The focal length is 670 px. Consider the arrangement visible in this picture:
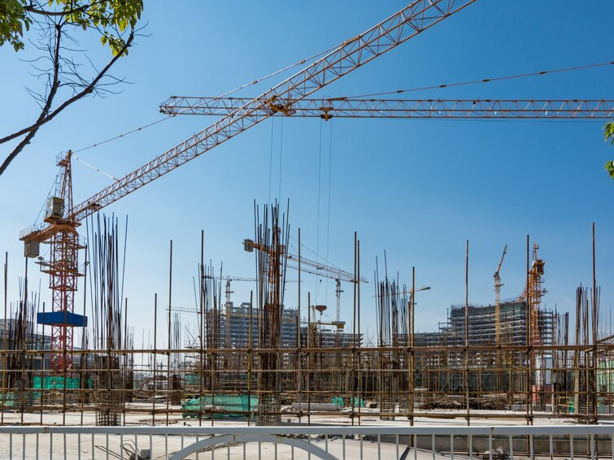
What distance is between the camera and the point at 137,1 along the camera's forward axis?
21.1 ft

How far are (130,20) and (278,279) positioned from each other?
8.64 meters

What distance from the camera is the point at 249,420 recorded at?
12.3 metres

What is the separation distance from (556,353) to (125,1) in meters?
15.7

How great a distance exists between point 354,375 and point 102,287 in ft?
19.3

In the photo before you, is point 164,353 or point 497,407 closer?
point 164,353

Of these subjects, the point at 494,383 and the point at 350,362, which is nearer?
the point at 350,362

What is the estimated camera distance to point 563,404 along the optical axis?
19232mm

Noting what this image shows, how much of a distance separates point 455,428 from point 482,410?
1428cm

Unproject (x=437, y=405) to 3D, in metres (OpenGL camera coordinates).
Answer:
(3.69, -4.94, -18.95)

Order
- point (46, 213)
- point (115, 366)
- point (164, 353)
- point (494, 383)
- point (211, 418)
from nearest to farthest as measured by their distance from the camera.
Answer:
point (164, 353)
point (211, 418)
point (115, 366)
point (494, 383)
point (46, 213)

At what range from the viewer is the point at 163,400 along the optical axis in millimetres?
24049

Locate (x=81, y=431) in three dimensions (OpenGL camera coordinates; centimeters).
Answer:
(-180, -161, -547)

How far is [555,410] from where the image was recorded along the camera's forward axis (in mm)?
16793

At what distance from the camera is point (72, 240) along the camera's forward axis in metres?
41.5

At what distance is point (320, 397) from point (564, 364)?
24.3ft

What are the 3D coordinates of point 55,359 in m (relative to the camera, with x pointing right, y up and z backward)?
(-13.18, -6.81, -35.86)

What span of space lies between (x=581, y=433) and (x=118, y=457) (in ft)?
22.7

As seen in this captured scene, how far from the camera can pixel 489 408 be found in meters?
19.3

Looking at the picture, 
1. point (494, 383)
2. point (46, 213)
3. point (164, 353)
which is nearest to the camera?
point (164, 353)

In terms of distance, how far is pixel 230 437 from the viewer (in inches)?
204

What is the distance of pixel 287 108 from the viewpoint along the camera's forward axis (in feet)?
125

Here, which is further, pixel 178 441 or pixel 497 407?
pixel 497 407
